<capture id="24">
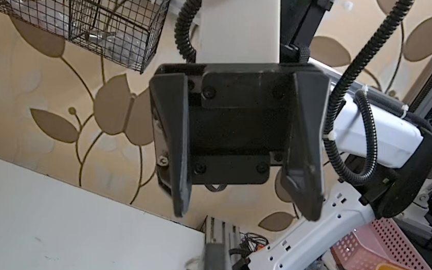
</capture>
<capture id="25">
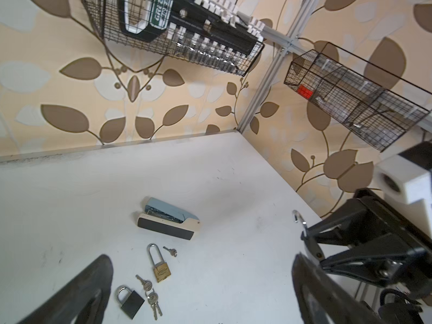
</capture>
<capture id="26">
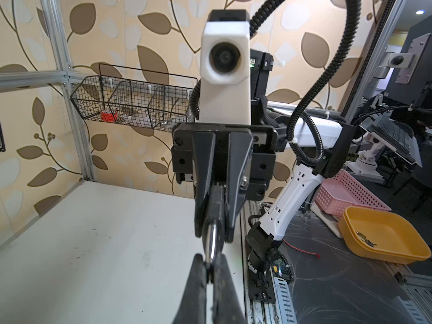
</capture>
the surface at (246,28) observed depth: 0.12 metres
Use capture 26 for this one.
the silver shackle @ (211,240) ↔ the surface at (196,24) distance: 0.66 metres
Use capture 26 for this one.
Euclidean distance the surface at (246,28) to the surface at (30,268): 0.72 metres
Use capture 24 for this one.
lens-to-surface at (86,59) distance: 0.73 metres
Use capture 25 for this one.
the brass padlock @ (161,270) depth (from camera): 0.37 metres
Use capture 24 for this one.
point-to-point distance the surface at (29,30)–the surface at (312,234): 0.64 metres
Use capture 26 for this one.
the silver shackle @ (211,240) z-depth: 0.09 metres
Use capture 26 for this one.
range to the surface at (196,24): 0.58 metres
